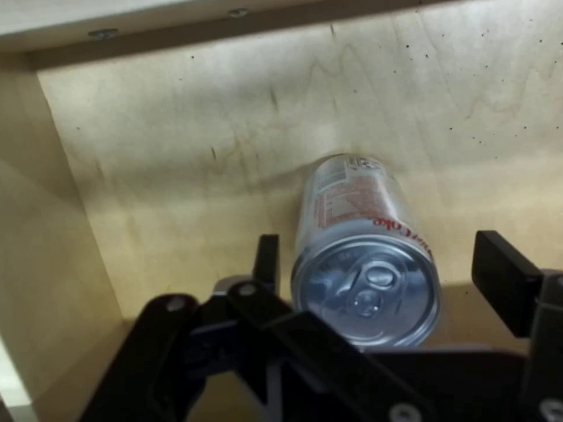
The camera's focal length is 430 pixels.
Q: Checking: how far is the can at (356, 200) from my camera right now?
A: Maybe 17.5 centimetres.
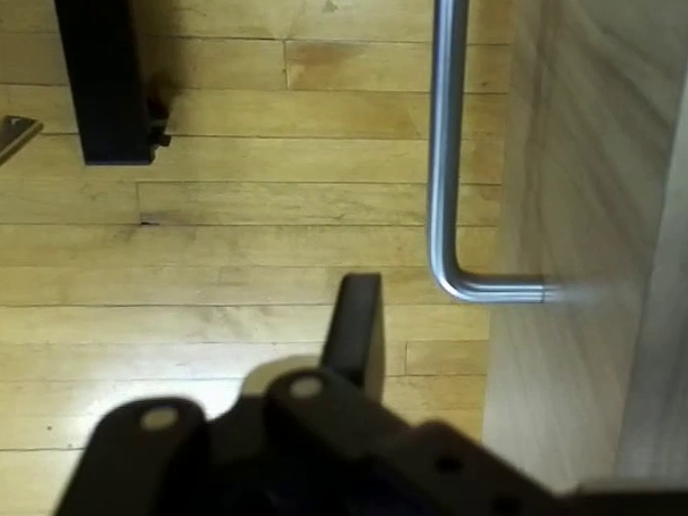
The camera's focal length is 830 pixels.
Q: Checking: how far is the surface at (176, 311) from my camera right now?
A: Maybe 117.2 centimetres.
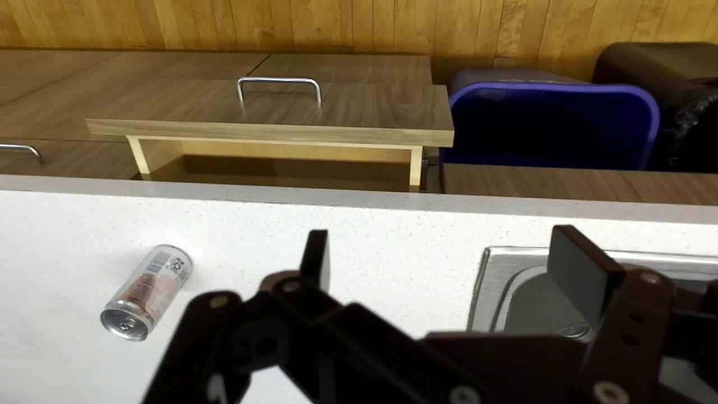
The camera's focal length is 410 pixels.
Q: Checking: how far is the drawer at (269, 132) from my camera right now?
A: Maybe 48.8 centimetres.
